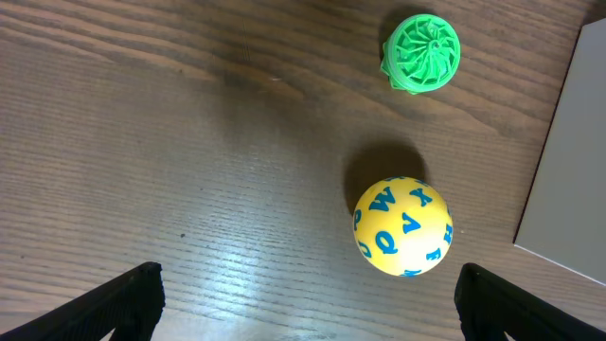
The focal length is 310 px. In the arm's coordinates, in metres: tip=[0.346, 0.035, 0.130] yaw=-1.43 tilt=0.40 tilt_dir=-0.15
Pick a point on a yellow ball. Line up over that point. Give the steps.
Yellow ball: pixel (402, 221)
Where the gripper would land: (282, 202)
Offset right in the picture: about 0.068 m
Offset up in the picture: about -0.002 m
Picture right, in the arm's axes = (cos(yaw), sin(yaw)) = (cos(-1.43), sin(-1.43)) = (0.140, -0.990)
Picture up, in the arm's axes = (-sin(yaw), cos(yaw)) = (0.990, 0.140)
Move = offset right * picture right + offset up * picture up = 0.068 * (0.140, -0.990) + (-0.002) * (0.990, 0.140) = (0.008, -0.068) m
Goal = tip + move = (0.346, 0.035) + (0.008, -0.068) = (0.354, -0.033) m
Length of the move = sqrt(0.008^2 + (-0.068)^2) = 0.068 m
Already lined up (within 0.02 m)? 0.068 >= 0.02, so no
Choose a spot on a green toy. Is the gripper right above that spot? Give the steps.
Green toy: pixel (421, 47)
Where the gripper would land: (282, 202)
Offset right in the picture: about 0.091 m
Offset up in the picture: about 0.109 m
Picture right, in the arm's axes = (cos(yaw), sin(yaw)) = (cos(-1.43), sin(-1.43)) = (0.140, -0.990)
Picture up, in the arm's axes = (-sin(yaw), cos(yaw)) = (0.990, 0.140)
Move = offset right * picture right + offset up * picture up = 0.091 * (0.140, -0.990) + 0.109 * (0.990, 0.140) = (0.121, -0.075) m
Goal = tip + move = (0.346, 0.035) + (0.121, -0.075) = (0.467, -0.040) m
Length of the move = sqrt(0.121^2 + (-0.075)^2) = 0.142 m
Lined up (within 0.02 m)? 0.142 >= 0.02, so no
